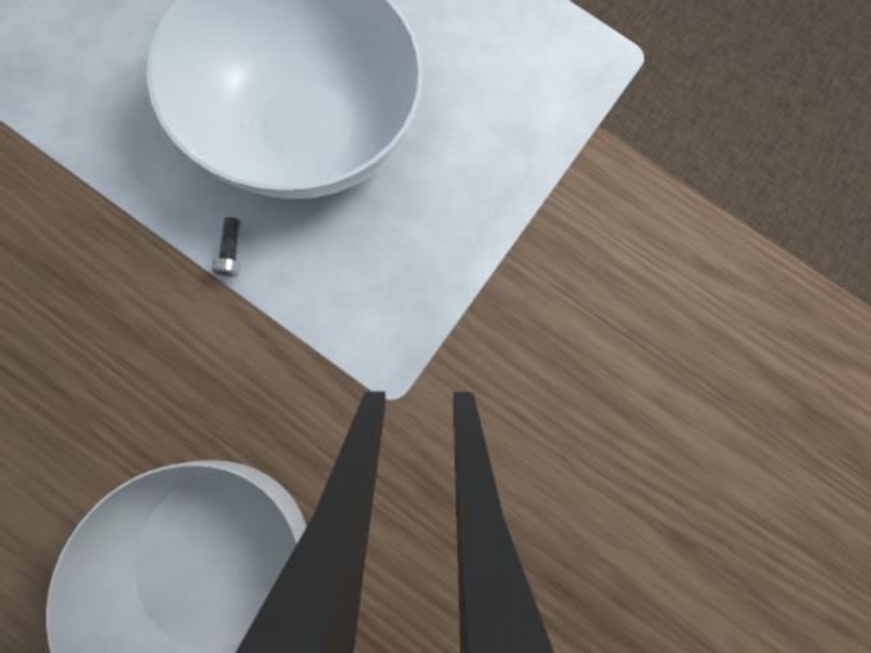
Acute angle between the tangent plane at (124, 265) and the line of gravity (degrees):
90 degrees
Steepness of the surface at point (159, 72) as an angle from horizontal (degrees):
80 degrees
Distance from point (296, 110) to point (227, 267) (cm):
14cm
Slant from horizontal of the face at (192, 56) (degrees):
62 degrees
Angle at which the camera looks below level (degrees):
78 degrees
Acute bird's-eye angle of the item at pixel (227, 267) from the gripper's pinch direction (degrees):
89 degrees
